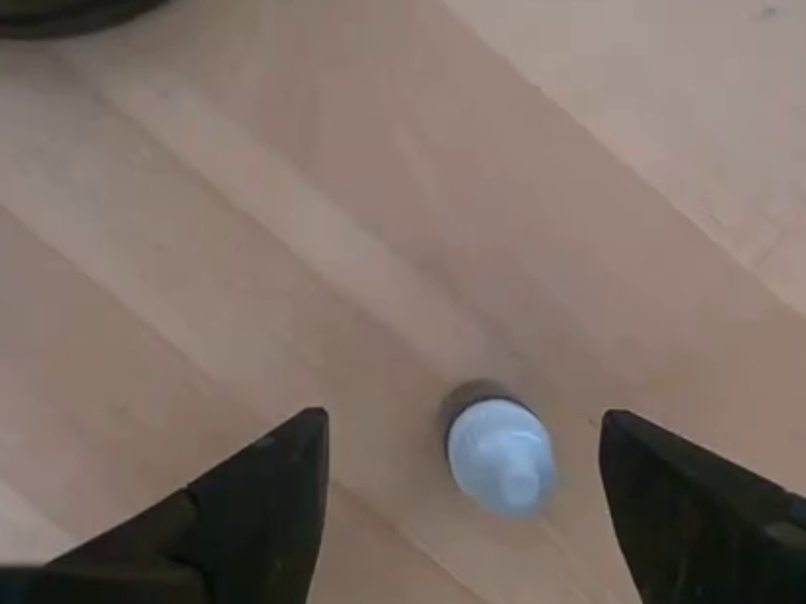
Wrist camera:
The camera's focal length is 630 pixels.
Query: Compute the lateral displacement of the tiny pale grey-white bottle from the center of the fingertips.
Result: 0.3 centimeters right
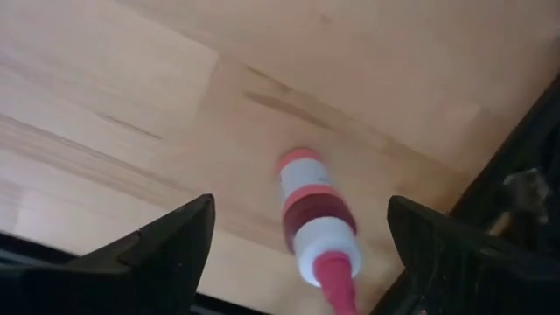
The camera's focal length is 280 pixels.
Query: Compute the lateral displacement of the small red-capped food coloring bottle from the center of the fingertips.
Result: 0.6 centimeters right
